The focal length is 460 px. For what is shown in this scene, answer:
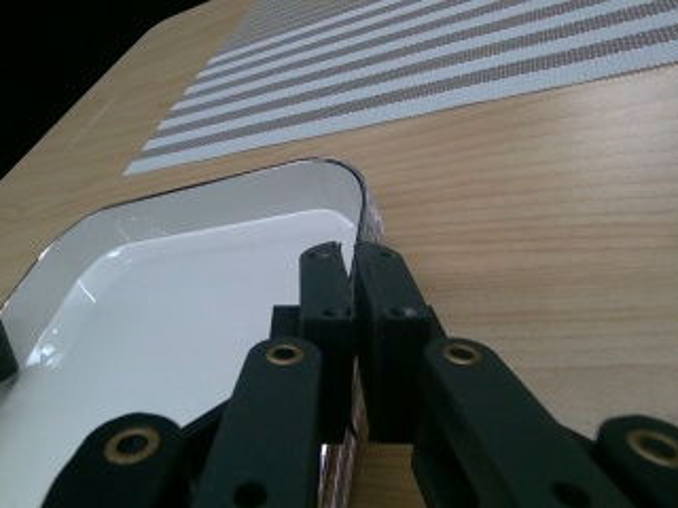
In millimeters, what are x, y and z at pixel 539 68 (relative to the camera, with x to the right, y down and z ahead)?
(84, -78, 199)

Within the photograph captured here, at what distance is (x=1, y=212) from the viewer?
0.336 m

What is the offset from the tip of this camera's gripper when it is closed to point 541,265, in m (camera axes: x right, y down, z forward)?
(0.057, -0.003, 0.025)

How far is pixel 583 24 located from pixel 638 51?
3.5cm

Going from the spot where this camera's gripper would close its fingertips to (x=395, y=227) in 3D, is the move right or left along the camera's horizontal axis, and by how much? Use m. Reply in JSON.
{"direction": "right", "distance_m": 0.019}

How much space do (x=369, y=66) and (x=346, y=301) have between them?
0.696 ft

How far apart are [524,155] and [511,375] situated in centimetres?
12.4

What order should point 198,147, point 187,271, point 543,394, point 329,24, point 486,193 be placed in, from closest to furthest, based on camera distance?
1. point 543,394
2. point 486,193
3. point 187,271
4. point 198,147
5. point 329,24

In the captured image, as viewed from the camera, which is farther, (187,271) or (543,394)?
(187,271)

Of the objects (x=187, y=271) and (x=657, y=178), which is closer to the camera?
(x=657, y=178)

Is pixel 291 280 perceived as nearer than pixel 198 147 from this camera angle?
Yes

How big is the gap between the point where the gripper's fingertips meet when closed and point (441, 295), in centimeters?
4.3

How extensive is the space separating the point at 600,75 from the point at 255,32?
11.32 inches

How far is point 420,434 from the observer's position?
7.4 centimetres

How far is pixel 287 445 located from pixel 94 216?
187 mm

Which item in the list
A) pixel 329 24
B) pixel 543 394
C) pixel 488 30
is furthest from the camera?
pixel 329 24

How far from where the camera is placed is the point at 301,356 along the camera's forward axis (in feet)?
0.225

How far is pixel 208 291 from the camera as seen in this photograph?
0.577 feet

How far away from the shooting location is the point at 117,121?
0.367 m

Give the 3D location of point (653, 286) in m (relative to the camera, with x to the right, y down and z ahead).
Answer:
(0.080, 0.008, 0.122)

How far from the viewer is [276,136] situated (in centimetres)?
24.7

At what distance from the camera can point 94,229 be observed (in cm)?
20.3

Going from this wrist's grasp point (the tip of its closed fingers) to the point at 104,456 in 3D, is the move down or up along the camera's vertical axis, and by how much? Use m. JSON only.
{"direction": "down", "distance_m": 0.016}

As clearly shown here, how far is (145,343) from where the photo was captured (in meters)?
0.170

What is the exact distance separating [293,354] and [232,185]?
12.7 centimetres

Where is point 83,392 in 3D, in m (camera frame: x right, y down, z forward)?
(-0.094, 0.051, 0.164)

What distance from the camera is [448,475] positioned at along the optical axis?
2.66 inches
